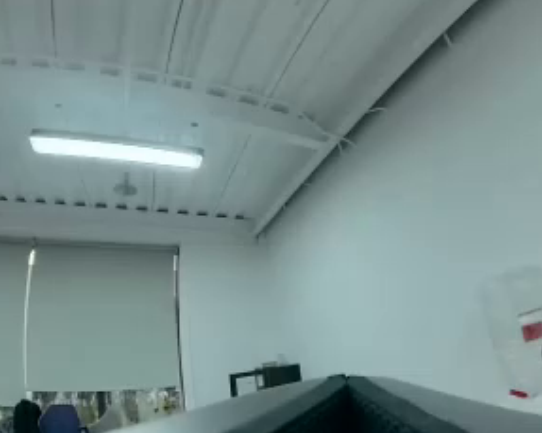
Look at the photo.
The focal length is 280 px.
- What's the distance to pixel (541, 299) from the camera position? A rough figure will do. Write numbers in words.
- seventy-three centimetres
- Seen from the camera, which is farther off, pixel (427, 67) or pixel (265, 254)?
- pixel (265, 254)
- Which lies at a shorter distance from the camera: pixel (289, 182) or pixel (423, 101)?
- pixel (423, 101)
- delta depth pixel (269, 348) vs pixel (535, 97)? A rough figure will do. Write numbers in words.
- two hundred seventy-four centimetres
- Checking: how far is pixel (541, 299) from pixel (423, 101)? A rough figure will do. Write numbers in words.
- one hundred forty-eight centimetres
